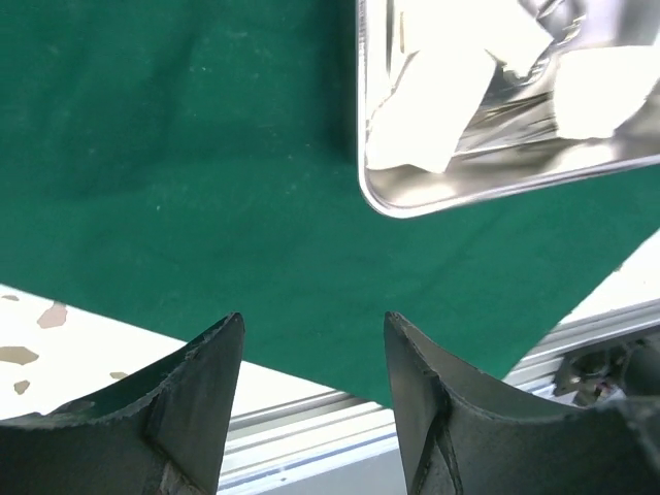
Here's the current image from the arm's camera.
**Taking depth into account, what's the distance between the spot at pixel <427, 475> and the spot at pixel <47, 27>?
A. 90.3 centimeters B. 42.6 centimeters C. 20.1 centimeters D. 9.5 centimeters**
C

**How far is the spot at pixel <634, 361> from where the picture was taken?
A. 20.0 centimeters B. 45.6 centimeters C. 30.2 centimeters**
B

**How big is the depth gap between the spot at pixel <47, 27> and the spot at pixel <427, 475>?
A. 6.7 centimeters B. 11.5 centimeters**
A

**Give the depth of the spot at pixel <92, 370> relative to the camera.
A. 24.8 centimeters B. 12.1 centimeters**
A

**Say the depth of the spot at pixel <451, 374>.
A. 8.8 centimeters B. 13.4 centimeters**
A

